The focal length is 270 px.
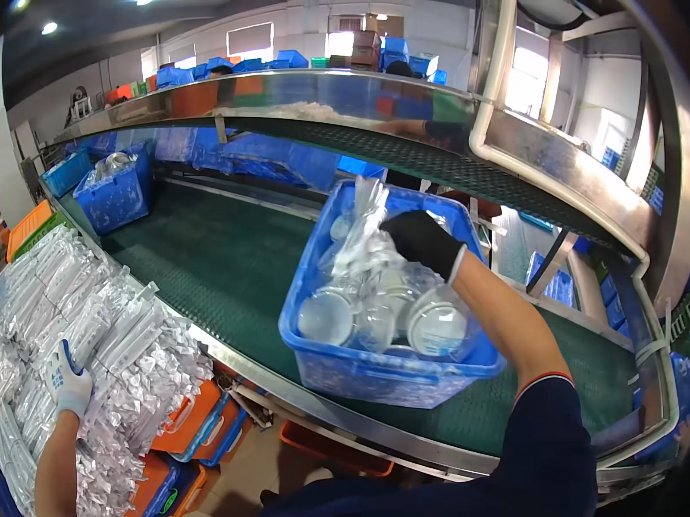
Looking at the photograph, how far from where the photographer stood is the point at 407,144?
0.58 metres

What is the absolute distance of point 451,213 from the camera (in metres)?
0.74

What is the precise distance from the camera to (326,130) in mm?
596

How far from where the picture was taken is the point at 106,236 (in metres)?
0.94

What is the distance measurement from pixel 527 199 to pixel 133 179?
143.6cm

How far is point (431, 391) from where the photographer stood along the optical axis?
0.44 meters

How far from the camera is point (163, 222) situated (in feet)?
3.43

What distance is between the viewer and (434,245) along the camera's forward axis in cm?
38.4

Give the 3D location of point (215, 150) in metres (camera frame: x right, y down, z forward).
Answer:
(-0.646, -0.562, 1.153)

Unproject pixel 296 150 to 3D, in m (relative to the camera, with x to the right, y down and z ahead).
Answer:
(-0.178, -0.412, 0.927)

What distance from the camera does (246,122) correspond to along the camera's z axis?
23.00 inches

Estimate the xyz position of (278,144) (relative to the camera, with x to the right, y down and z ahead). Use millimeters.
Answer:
(-238, -428, 894)

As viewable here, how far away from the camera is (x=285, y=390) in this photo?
53.3 cm

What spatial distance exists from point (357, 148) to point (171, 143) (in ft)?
4.25

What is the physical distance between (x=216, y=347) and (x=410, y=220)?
22.87 inches

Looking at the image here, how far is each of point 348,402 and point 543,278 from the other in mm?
815

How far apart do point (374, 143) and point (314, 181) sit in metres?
0.63
